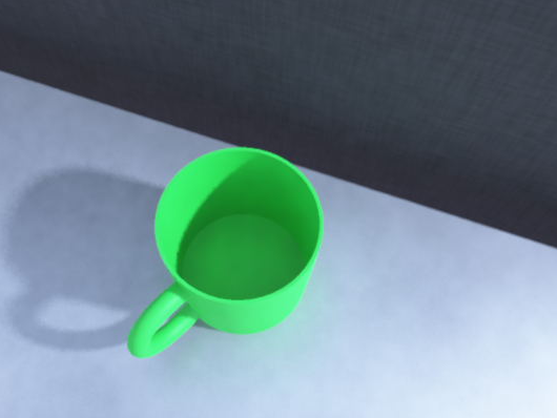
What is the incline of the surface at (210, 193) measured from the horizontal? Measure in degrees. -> 88
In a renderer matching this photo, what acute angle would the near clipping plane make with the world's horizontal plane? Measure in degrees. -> 23
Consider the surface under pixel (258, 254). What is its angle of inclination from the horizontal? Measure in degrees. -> 0
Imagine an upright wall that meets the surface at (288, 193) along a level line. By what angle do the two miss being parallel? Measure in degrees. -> 1
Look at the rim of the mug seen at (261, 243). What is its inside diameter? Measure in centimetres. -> 7.1
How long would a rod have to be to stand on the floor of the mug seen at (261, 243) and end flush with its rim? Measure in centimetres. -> 7.2
